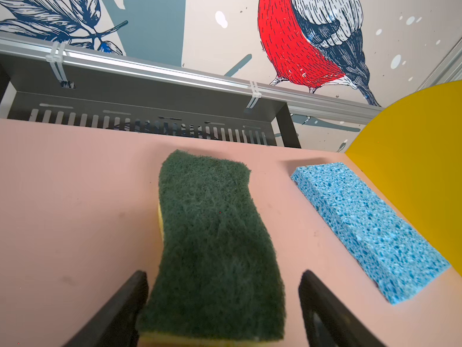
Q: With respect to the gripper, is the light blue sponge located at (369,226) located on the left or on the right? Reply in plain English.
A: To center on the light blue sponge located at (369,226), the arm must translate right.
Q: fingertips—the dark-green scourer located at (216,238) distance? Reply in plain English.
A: The separation between the fingertips and the dark-green scourer located at (216,238) measures 0.02 meters.
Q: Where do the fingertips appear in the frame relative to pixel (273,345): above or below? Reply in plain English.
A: In the frame, the fingertips are above pixel (273,345).
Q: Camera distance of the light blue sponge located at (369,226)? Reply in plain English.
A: The photo places the light blue sponge located at (369,226) at a depth of 0.17 meters.
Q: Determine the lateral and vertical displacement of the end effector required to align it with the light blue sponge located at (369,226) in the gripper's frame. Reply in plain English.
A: The sideways and vertical offset from the gripper's axis to the light blue sponge located at (369,226) is 0.13 meters right and 0.03 meters down.
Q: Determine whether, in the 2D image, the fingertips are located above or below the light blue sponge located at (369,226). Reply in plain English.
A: The fingertips appear below the light blue sponge located at (369,226) in the 2D image.
